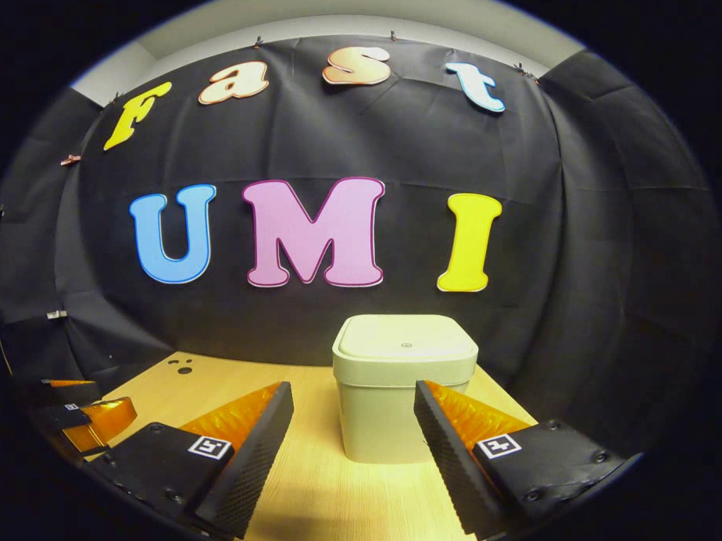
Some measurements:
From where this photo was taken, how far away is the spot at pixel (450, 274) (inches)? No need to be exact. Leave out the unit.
26
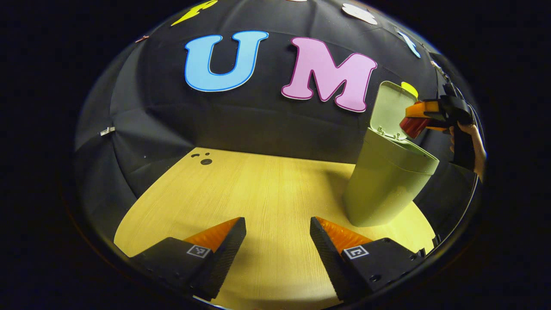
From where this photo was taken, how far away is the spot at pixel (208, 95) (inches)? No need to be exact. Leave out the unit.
18
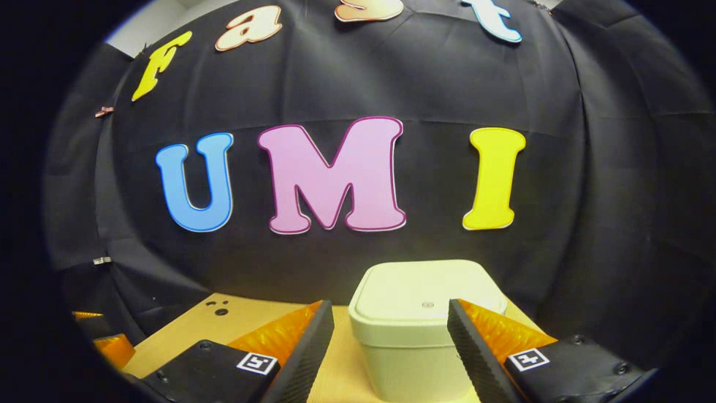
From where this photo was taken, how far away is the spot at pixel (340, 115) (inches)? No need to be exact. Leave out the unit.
20
